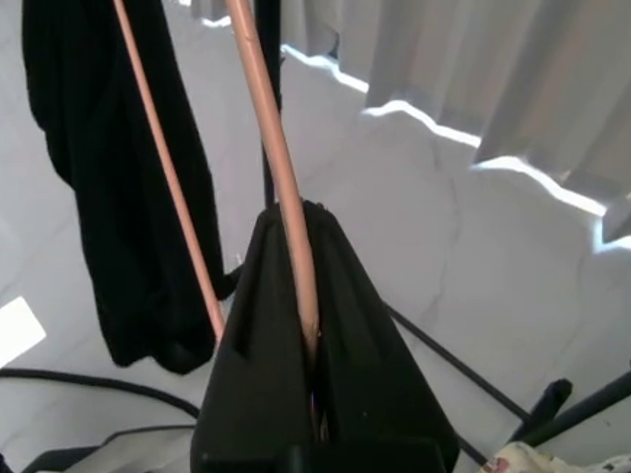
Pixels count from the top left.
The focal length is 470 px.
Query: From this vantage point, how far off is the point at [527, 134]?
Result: Estimated at 1.391 metres.
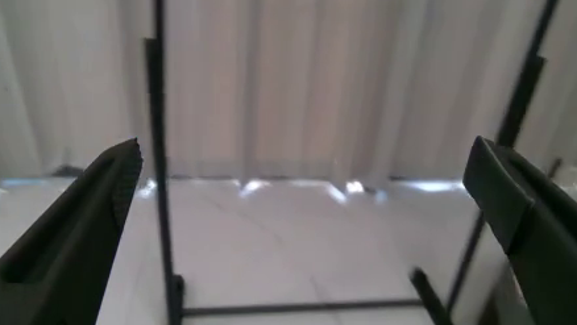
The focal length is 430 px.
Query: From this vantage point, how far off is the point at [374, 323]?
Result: Estimated at 1.162 metres.
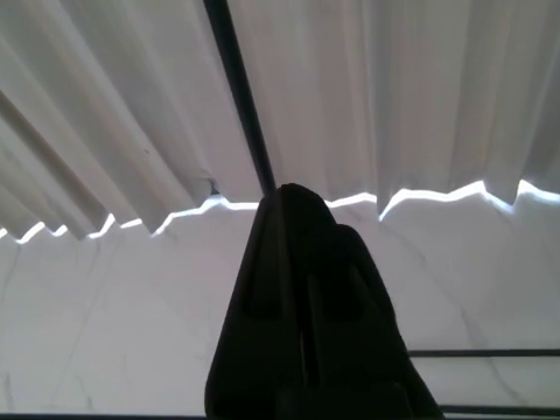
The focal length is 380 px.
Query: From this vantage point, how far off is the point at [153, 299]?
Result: Estimated at 1.359 metres.
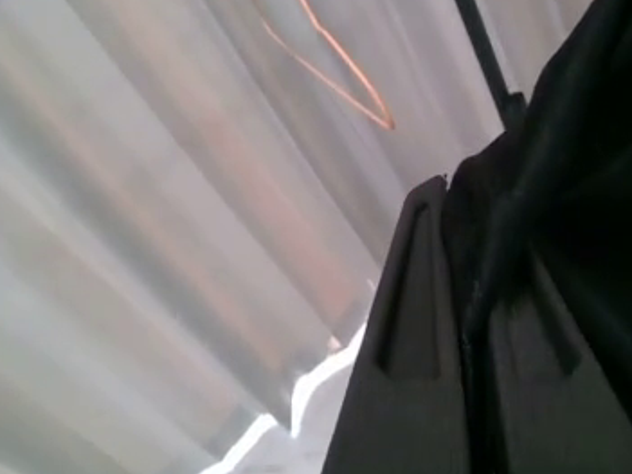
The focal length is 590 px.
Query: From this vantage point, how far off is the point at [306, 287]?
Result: Estimated at 1.469 metres.
